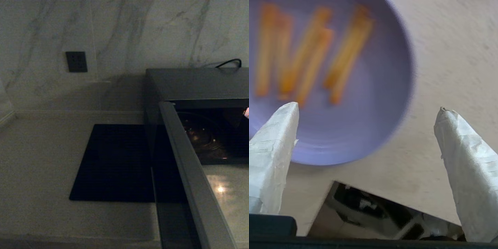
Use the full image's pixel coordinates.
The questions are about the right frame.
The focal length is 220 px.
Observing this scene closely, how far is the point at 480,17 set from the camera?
0.728ft

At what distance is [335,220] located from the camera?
33.1cm

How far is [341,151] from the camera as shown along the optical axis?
262 millimetres

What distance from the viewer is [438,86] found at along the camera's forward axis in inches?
9.83

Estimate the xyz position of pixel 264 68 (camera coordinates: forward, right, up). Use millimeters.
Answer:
(222, -115, 60)

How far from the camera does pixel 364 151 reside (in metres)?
0.256

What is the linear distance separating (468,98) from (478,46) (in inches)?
2.13

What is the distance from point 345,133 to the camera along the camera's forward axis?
0.262 m

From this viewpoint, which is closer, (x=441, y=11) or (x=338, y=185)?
(x=441, y=11)

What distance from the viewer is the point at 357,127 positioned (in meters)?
0.261

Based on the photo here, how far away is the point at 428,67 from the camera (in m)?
0.240

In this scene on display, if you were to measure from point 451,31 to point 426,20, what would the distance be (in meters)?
0.028

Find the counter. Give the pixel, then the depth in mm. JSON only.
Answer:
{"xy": [488, 62], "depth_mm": 242}

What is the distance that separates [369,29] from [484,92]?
14.1 cm

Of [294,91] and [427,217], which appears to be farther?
[427,217]

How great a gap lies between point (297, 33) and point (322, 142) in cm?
12.3

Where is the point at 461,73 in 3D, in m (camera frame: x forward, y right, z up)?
(0.245, 0.092, 0.054)
